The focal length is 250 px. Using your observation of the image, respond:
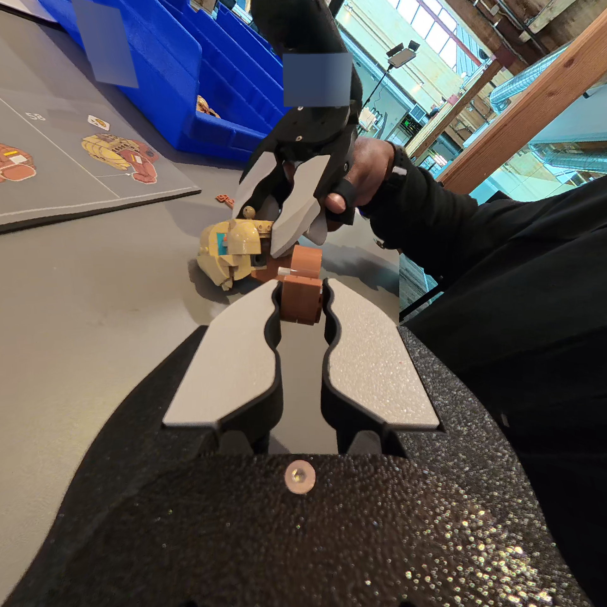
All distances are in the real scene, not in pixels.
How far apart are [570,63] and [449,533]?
1928 mm

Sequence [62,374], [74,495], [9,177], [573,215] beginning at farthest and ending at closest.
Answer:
[573,215]
[9,177]
[62,374]
[74,495]

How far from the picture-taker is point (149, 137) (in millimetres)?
285

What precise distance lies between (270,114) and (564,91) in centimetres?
160.8

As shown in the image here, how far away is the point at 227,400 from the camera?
0.220 feet

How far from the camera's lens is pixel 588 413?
148 millimetres

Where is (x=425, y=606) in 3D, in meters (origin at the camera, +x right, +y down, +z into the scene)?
(0.017, 0.043, 0.036)

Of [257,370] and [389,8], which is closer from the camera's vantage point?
[257,370]

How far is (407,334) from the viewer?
0.090m

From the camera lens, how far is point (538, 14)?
3497 mm

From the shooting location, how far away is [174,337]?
0.162 m

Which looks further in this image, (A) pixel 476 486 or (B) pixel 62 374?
(B) pixel 62 374

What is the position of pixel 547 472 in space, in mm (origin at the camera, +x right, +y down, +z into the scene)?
(140, 97, 147)

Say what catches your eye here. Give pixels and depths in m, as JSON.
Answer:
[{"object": "table", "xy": [82, 312], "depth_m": 0.139}]

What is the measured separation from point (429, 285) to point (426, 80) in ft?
14.625

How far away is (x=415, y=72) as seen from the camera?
4.973m

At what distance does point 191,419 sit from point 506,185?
5711 mm

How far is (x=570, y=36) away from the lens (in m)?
3.309
